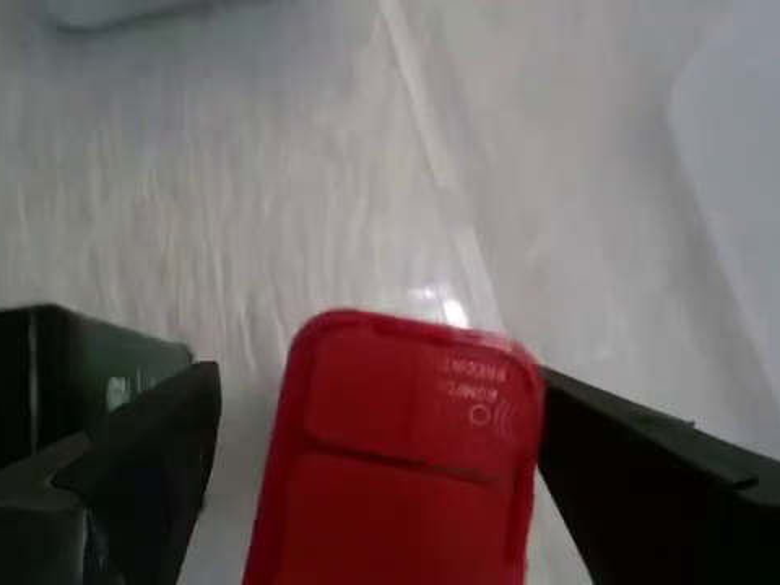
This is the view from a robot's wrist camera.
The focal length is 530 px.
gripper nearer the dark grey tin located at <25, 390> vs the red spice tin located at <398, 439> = red spice tin
